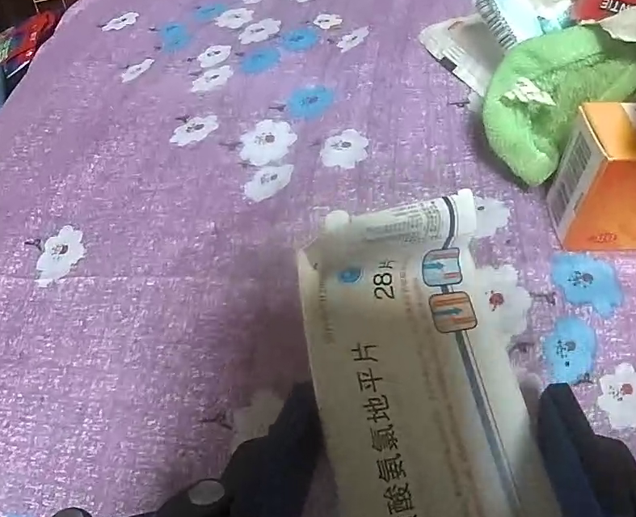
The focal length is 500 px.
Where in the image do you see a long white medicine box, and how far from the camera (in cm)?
(421, 374), 11.2 cm

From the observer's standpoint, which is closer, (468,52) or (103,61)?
(468,52)

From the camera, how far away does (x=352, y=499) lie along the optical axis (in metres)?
0.104

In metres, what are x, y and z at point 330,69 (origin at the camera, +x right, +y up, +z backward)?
(0.003, 0.089, -0.224)

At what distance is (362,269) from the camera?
13.0cm

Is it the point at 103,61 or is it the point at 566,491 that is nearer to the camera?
the point at 566,491

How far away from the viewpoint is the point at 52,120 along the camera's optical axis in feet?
0.752

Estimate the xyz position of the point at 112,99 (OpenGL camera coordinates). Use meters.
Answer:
(-0.109, 0.080, -0.232)

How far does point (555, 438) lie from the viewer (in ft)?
0.300

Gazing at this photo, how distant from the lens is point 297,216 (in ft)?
0.561

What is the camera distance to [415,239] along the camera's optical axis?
13.0 cm

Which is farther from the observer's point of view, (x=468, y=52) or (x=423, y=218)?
(x=468, y=52)

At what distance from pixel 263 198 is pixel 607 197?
115mm

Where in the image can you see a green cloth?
(550, 98)

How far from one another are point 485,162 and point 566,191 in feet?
0.132

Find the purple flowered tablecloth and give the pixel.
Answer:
[130,227]

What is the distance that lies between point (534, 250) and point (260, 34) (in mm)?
188

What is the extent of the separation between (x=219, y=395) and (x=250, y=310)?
2.8cm

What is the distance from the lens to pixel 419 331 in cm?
11.8

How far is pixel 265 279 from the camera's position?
0.158 m
